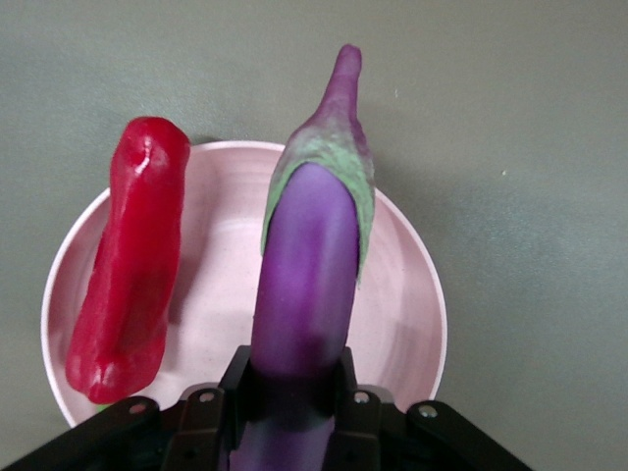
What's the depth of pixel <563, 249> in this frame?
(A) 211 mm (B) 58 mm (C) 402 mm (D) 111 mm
(A) 211 mm
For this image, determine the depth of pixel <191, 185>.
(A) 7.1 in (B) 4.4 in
(A) 7.1 in
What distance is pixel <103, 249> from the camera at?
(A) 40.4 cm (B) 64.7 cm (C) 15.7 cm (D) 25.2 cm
(C) 15.7 cm
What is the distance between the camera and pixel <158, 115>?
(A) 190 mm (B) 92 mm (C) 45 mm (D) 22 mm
(A) 190 mm
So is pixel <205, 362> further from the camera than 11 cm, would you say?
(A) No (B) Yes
(B) Yes
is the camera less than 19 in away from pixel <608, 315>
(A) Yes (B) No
(A) Yes
